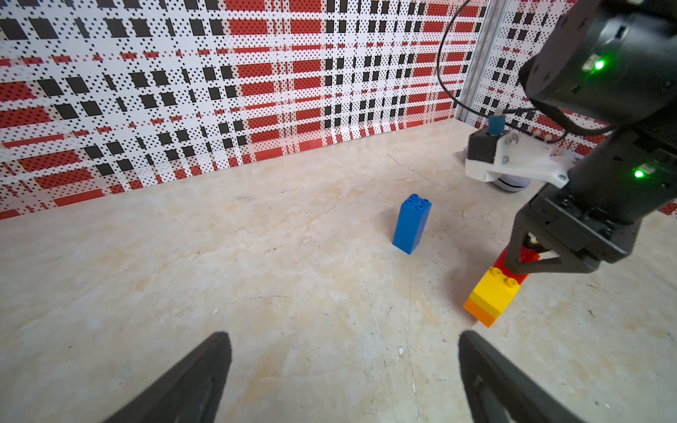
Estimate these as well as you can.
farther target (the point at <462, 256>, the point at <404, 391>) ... point at <462, 256>
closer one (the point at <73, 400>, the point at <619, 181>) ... point at <619, 181>
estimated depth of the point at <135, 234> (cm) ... 37
